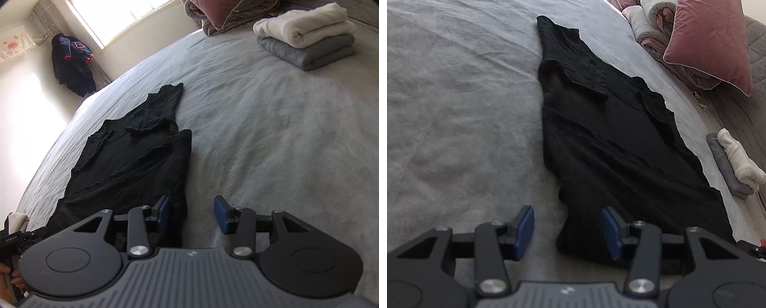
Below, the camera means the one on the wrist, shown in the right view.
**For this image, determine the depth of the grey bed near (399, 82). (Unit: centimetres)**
14.6

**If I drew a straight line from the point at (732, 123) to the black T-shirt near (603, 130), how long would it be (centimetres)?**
102.3

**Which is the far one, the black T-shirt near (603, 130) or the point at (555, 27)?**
point at (555, 27)

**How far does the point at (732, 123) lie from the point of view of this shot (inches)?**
40.5

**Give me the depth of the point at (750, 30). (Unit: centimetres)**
115.4

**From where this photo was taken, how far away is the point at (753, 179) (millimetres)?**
609

